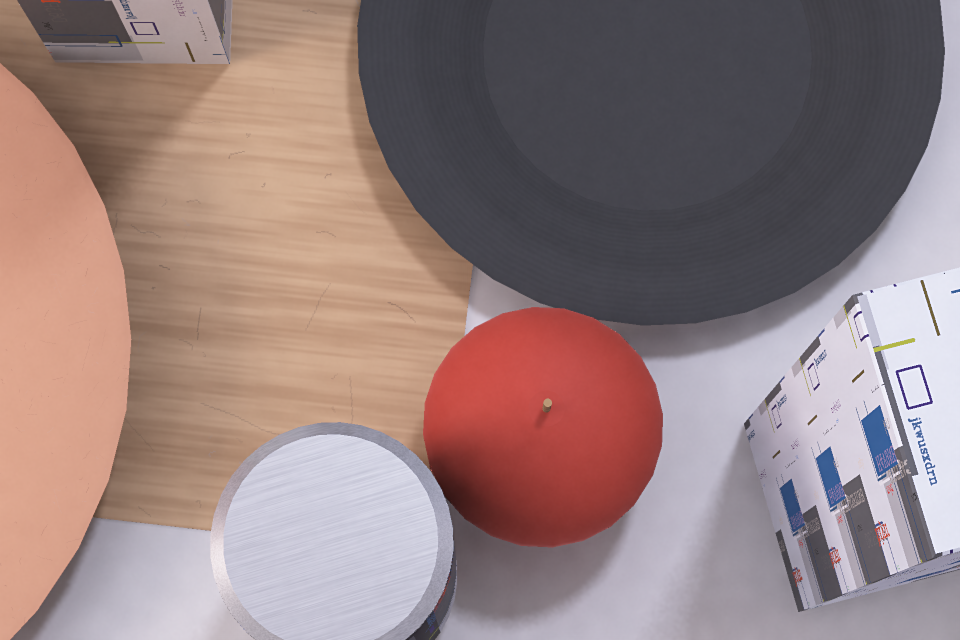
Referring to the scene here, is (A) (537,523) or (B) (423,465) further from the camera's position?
(A) (537,523)

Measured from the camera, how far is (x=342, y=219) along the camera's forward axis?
0.679 meters

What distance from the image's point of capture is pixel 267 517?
536 mm

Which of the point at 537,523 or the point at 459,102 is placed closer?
the point at 537,523

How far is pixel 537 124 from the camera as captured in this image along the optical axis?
2.239 ft

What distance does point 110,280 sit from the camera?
652mm

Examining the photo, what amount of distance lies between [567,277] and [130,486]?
0.528 feet

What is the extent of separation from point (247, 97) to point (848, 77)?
0.207 meters

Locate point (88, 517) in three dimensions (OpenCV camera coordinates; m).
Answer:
(-0.125, 0.063, 0.635)

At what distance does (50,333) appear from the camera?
0.657 m

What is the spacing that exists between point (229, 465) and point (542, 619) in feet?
0.380

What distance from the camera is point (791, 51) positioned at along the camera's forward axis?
0.688 m

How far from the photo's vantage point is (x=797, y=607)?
2.137ft

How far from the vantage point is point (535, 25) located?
690mm

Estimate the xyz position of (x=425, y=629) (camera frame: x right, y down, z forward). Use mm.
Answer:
(-15, 88, 564)

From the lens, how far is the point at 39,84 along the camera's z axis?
2.261ft

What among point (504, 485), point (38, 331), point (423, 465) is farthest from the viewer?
point (38, 331)

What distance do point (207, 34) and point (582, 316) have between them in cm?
16.0

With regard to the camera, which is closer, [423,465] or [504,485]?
[423,465]

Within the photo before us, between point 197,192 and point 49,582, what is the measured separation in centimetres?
14.3

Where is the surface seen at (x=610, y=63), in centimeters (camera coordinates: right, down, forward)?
(4.5, -8.9, 68.7)

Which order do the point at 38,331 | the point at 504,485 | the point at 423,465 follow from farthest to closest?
the point at 38,331 → the point at 504,485 → the point at 423,465

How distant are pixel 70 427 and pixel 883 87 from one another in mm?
295
